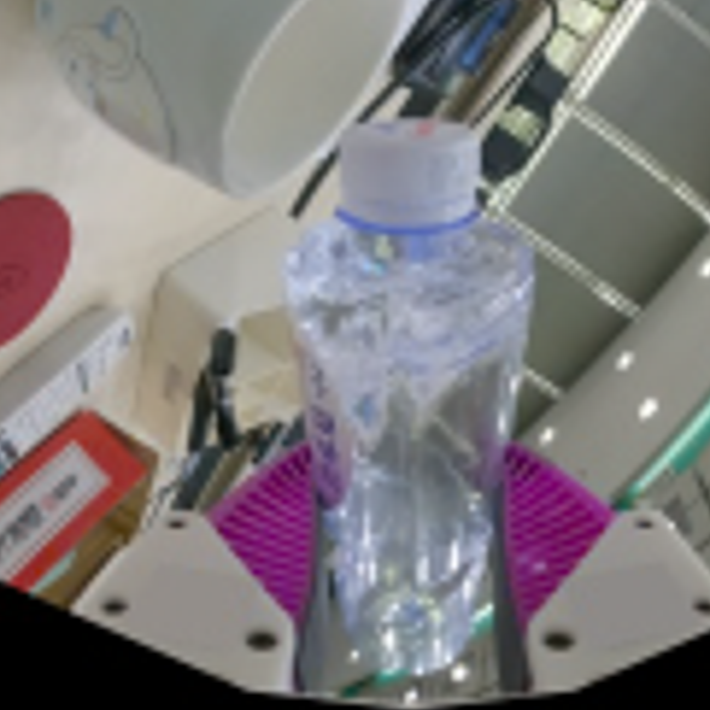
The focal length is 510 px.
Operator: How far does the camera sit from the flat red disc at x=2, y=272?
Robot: I'd estimate 194mm.
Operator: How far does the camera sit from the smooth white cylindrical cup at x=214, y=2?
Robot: I'd estimate 86mm.
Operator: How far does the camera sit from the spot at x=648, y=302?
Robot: I'd estimate 4837mm.
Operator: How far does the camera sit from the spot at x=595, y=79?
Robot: I'd estimate 3928mm.
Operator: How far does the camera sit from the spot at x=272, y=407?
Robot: I'd estimate 596mm.
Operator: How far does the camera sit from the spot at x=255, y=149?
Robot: I'd estimate 152mm.
